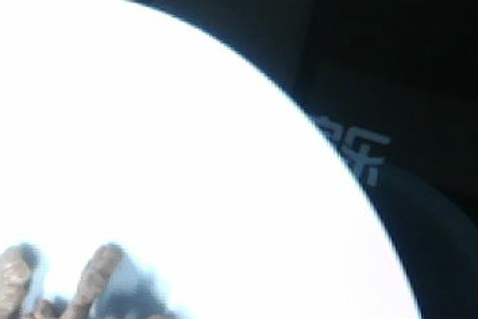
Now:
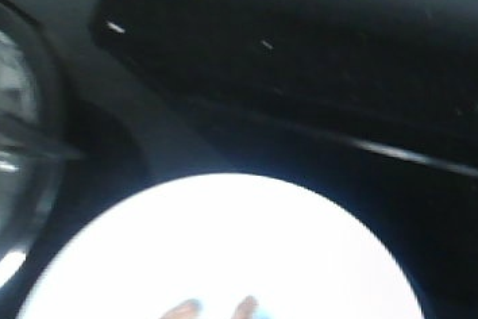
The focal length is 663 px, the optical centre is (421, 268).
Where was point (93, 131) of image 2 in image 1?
out of view
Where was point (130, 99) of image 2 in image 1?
out of view
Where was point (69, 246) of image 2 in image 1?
out of view
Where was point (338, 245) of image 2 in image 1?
out of view
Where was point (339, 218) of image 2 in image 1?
out of view
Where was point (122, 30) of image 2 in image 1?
out of view
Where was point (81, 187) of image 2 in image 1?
out of view
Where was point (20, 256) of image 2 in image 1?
out of view
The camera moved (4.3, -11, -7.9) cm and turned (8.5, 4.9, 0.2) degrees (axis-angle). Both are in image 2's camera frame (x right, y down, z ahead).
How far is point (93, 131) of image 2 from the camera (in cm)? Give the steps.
In image 1: out of view, so can't triangulate
Estimated depth ≈ 31.9 cm
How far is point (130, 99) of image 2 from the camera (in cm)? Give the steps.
In image 1: out of view, so can't triangulate
Estimated depth ≈ 32.0 cm
